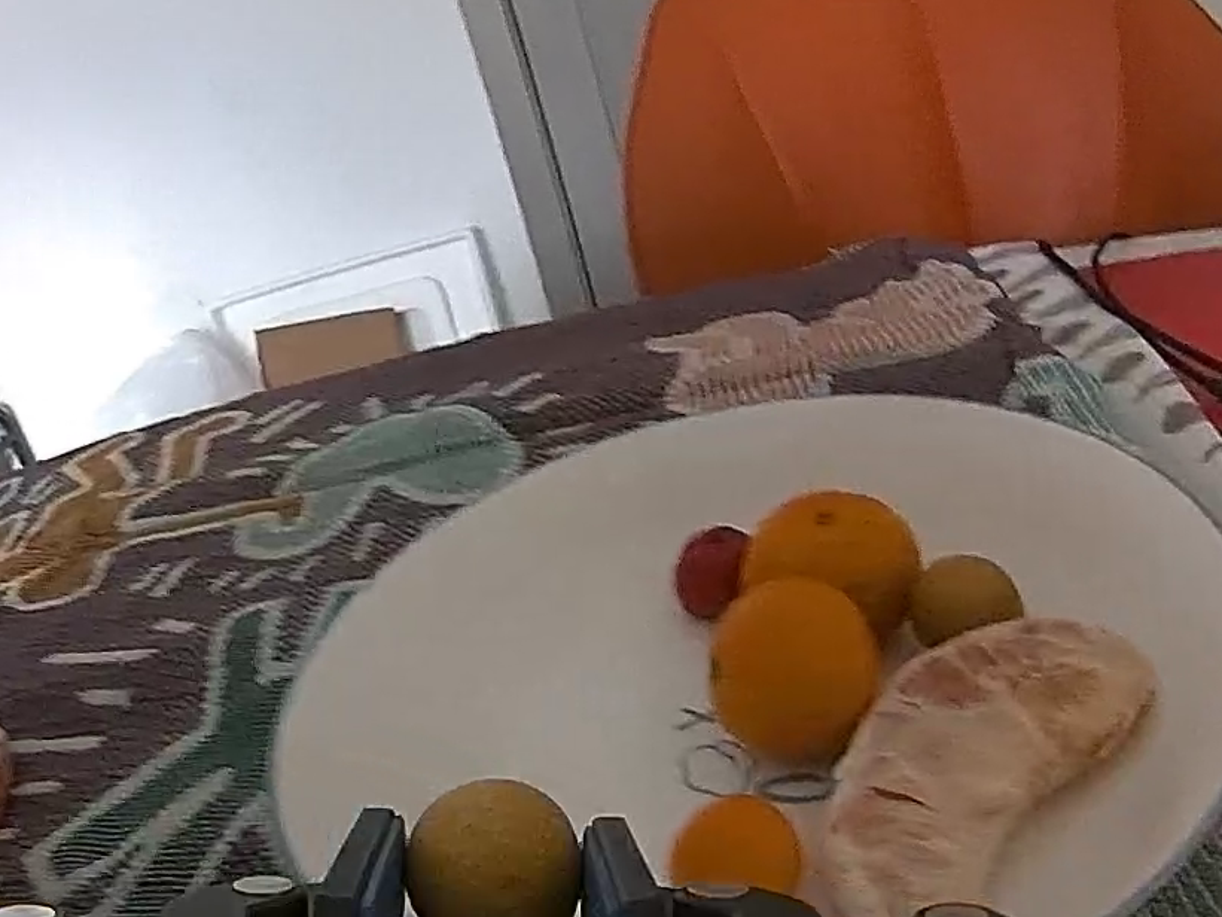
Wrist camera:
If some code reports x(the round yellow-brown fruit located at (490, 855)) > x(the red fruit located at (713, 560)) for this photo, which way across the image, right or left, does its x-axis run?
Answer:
Left
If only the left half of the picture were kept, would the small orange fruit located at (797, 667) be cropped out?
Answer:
Yes
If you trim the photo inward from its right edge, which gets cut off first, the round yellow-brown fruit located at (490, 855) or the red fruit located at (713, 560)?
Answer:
The red fruit
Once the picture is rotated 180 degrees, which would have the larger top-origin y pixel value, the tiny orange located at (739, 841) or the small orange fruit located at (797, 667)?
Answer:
The small orange fruit
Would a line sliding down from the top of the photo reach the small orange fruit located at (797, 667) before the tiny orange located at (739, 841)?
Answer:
Yes
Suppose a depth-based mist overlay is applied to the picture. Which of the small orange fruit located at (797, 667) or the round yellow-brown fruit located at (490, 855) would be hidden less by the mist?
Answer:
The round yellow-brown fruit
